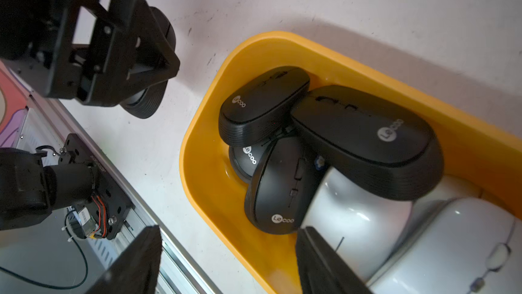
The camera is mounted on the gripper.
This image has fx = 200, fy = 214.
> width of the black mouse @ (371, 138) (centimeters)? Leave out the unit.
5.7
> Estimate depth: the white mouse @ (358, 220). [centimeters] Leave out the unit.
14.7
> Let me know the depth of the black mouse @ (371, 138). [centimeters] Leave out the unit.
13.2
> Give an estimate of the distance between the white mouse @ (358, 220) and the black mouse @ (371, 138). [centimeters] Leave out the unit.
5.9
